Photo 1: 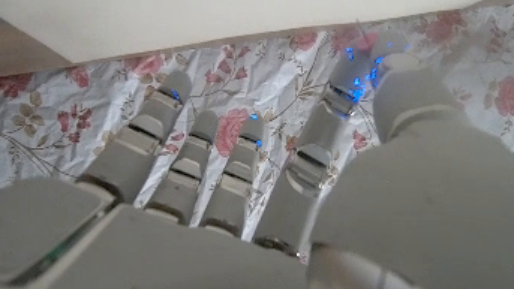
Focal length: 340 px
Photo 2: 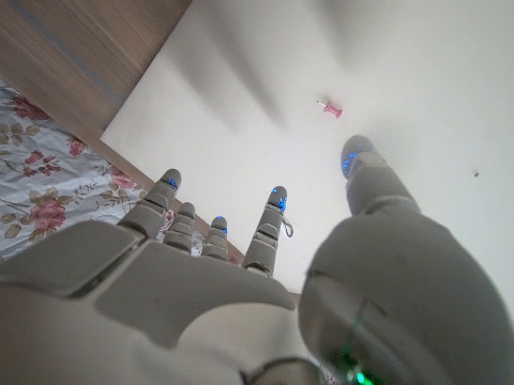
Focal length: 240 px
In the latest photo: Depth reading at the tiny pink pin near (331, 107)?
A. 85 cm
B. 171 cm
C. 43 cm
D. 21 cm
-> D
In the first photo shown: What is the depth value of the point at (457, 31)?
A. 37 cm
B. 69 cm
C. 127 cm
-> B
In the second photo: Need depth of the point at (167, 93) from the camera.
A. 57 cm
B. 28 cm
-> B
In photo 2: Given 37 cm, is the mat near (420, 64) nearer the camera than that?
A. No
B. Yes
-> B
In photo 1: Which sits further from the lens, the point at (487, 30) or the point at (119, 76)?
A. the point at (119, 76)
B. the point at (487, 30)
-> B
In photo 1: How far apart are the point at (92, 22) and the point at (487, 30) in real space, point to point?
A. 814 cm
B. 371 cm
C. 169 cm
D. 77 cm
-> D
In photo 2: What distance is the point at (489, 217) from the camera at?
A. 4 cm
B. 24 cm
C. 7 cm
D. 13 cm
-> B
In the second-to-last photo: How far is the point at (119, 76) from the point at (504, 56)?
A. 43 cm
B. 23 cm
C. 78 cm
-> C
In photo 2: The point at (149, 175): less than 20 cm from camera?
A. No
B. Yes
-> A
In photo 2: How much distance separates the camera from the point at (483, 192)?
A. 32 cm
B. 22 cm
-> B
